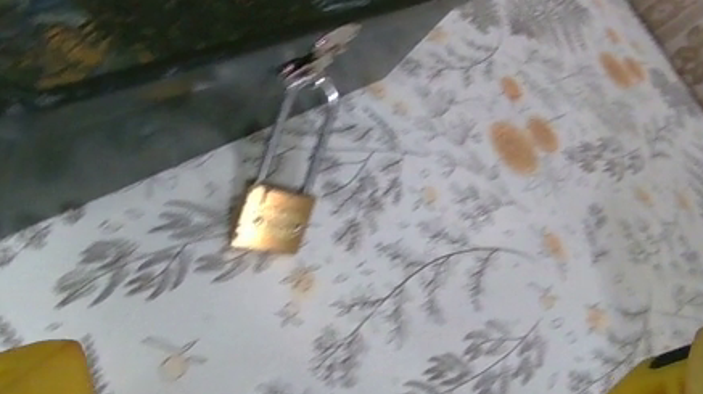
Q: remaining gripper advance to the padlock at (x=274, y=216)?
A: 13.8 cm
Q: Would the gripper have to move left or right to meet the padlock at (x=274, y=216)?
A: left
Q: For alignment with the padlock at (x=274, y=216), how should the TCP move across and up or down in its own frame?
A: left: 4.2 cm, then down: 6.3 cm
